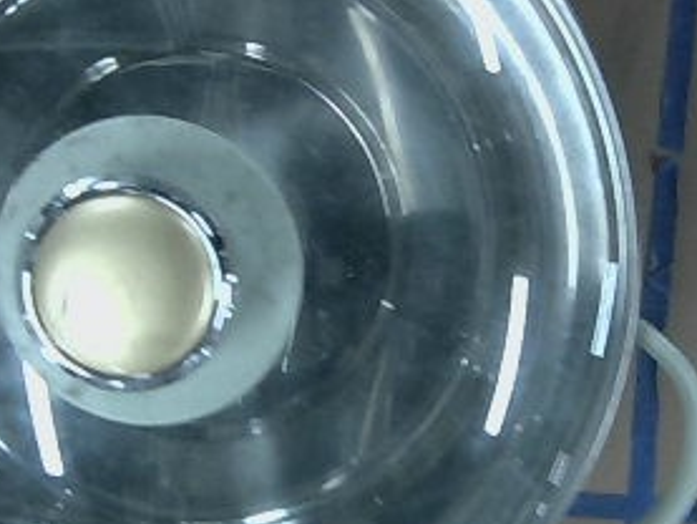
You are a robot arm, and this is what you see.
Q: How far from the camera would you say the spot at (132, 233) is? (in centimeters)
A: around 23.6 cm
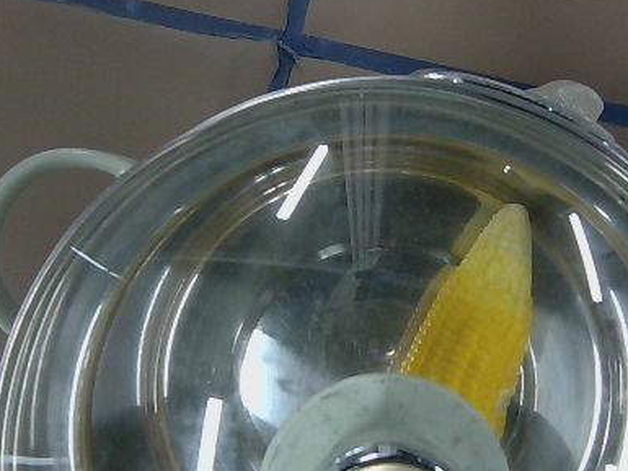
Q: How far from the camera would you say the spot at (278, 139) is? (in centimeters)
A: around 24.5 cm
